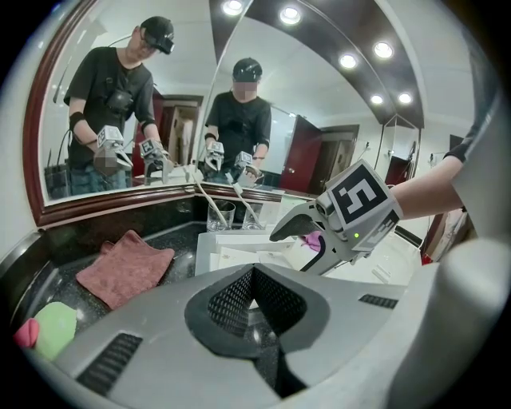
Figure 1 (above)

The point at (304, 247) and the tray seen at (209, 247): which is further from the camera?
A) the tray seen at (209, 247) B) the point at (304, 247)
B
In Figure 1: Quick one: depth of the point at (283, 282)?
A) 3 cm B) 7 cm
B
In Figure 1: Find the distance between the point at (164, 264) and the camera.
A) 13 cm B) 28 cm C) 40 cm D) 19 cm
D
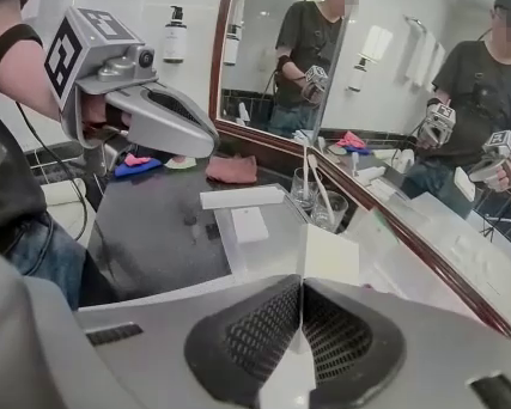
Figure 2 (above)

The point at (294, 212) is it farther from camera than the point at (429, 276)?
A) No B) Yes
B
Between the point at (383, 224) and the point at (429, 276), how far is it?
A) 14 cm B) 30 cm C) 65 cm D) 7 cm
A
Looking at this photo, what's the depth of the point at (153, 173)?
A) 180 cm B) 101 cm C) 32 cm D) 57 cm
D
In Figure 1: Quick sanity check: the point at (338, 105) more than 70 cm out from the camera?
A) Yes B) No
A
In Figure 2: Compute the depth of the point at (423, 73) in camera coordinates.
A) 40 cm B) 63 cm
B
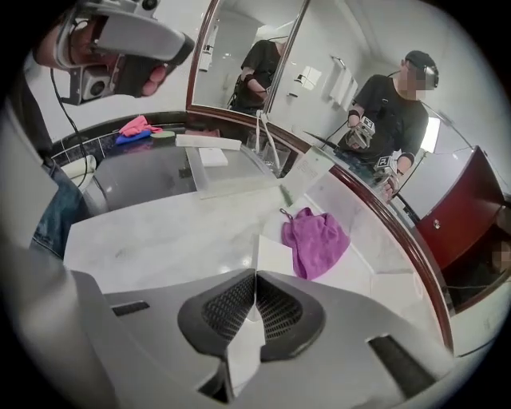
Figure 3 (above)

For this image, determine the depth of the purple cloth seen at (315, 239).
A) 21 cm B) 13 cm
A
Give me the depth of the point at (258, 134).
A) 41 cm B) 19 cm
A
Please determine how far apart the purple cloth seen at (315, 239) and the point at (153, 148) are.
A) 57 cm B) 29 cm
A
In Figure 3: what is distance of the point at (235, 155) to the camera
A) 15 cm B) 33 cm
B
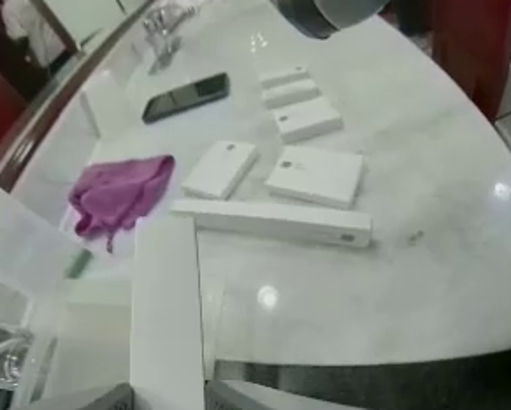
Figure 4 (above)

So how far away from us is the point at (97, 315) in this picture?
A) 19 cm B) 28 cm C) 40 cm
A
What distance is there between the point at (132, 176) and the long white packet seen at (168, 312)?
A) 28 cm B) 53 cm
A
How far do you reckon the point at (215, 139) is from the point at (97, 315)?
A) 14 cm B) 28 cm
B
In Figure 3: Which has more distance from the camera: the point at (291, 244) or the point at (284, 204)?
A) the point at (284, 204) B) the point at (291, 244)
A
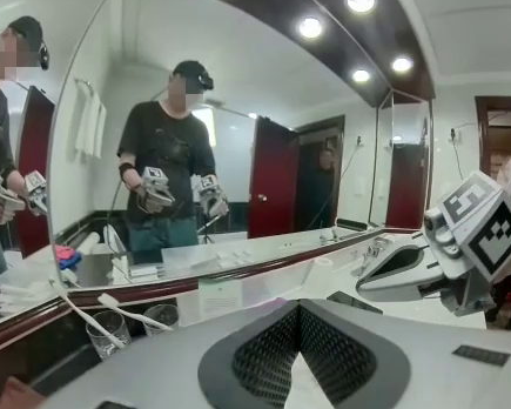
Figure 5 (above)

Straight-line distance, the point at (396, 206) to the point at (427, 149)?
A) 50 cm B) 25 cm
A
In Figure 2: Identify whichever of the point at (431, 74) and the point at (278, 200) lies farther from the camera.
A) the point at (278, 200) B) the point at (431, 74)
B
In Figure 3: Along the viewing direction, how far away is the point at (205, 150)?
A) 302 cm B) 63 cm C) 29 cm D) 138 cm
C
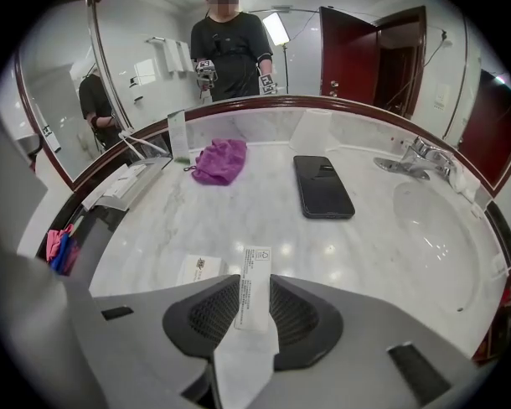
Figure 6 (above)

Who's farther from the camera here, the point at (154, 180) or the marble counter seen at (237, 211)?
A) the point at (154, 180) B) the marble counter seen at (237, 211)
A
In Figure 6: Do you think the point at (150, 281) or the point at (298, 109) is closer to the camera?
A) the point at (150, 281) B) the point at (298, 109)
A
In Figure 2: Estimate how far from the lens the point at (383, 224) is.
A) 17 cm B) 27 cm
B
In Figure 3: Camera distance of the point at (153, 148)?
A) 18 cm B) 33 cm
B
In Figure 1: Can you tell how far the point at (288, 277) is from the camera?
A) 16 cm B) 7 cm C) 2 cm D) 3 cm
B
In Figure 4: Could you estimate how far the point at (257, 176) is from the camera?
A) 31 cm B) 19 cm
A
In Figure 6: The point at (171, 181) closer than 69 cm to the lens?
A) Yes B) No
A
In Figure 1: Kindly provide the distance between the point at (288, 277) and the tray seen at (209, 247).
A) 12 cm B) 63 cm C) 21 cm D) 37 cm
C
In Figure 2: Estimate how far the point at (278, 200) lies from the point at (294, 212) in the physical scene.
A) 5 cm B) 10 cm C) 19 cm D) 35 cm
A
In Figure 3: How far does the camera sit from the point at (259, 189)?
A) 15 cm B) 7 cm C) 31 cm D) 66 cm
C
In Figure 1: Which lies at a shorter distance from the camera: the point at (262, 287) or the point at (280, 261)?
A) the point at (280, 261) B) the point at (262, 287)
B
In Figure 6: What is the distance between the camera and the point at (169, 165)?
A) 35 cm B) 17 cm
A
